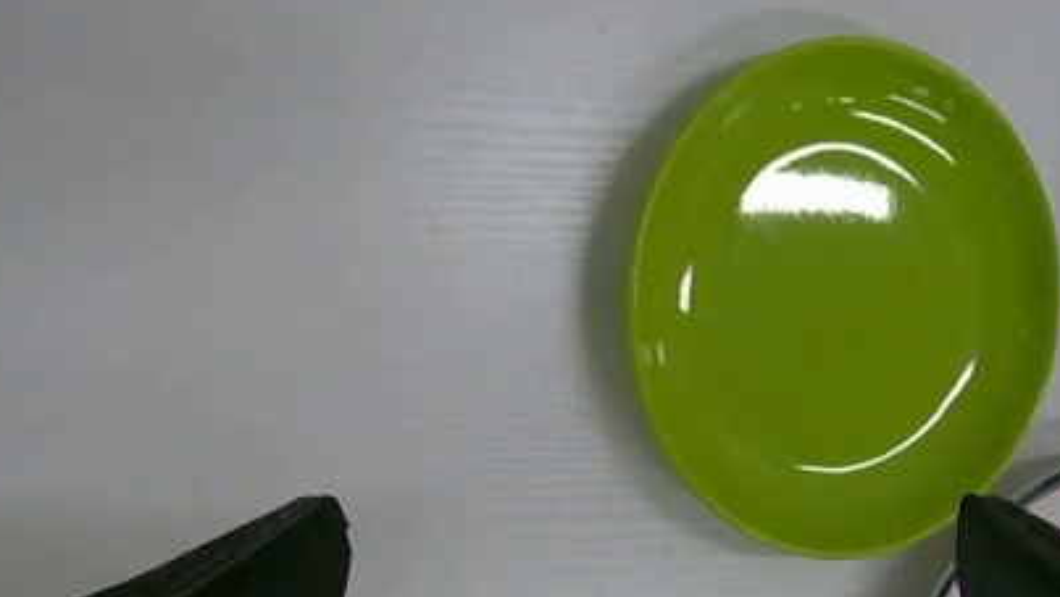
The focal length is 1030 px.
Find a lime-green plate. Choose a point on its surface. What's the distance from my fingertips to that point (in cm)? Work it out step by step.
Where the fingertips would meet: pixel (643, 518), depth ≈ 14.9 cm
Lime-green plate: pixel (848, 280), depth ≈ 31.0 cm
Ahead = object depth - fingertip depth = 31.0 - 14.9 = 16.1 cm
Right of the fingertips ≈ 5.5 cm
Down from the fingertips ≈ -5.4 cm
Total distance = √(ahead² + right² + down²) = √(16.1² + 5.5² + (-5.4)²) = 17.8 cm
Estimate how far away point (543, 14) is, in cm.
26.7
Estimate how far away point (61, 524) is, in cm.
23.3
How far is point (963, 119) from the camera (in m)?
0.311
